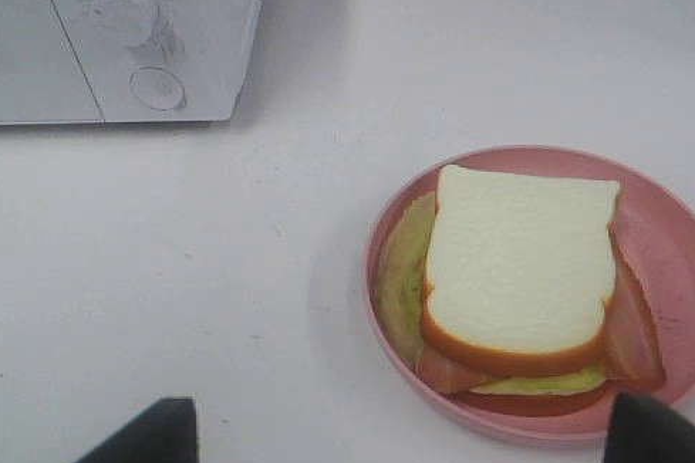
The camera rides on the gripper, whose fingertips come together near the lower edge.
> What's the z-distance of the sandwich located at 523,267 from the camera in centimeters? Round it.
38 cm
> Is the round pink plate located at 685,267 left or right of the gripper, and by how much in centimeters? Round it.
18 cm to the right
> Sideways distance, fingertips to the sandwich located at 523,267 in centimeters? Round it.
7 cm to the right
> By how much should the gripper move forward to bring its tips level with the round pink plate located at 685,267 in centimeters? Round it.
30 cm
